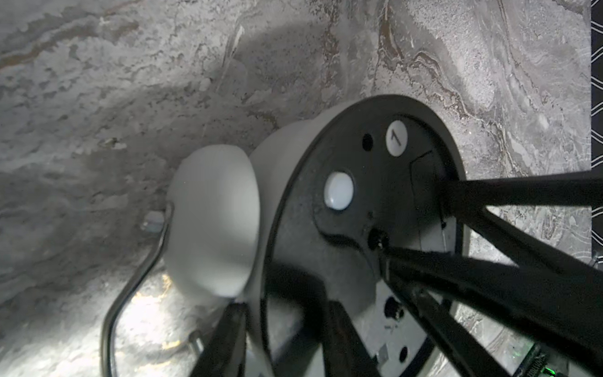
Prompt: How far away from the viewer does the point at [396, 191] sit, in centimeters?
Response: Its depth is about 12.1 centimeters.

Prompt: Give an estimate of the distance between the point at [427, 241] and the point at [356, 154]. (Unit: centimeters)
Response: Roughly 5.8 centimeters in a straight line.

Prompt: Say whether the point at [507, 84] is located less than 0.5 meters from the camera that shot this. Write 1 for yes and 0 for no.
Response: 1

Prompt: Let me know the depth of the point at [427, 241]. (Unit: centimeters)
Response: Maybe 13.8 centimeters.

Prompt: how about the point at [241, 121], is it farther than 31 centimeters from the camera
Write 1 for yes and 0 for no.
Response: 0

